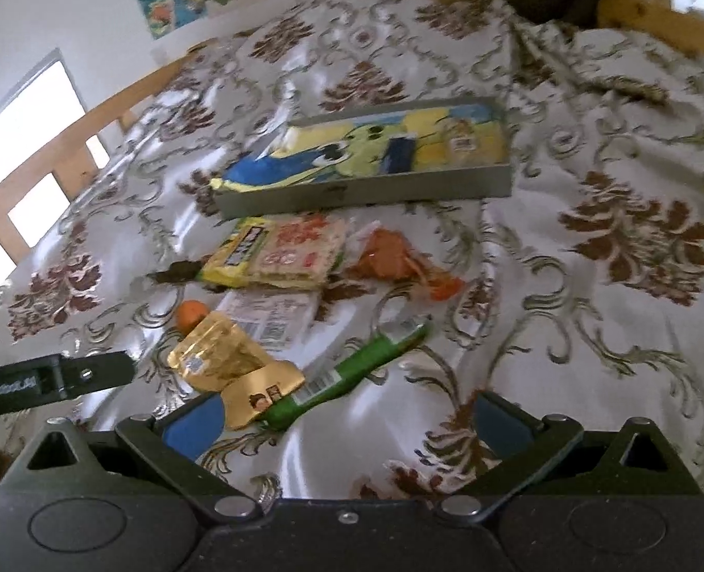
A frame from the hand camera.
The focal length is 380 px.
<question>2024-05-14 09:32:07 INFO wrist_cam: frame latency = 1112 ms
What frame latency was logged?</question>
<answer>The logged frame latency was 1112 ms.</answer>
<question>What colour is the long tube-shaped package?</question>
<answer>The long tube-shaped package is green.</answer>
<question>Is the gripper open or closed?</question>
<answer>The gripper is open.</answer>
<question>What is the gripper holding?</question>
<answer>Nothing.</answer>
<question>Do you think the snacks @ column 288, row 256 or the point at column 469, row 476 is closer to the camera?</question>
<answer>The point at column 469, row 476.</answer>
